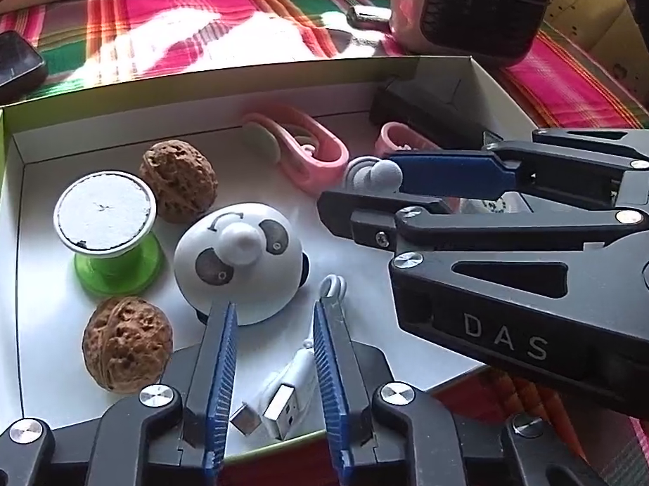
the panda-faced toy real width = 44 mm
depth of the panda-faced toy = 139 mm
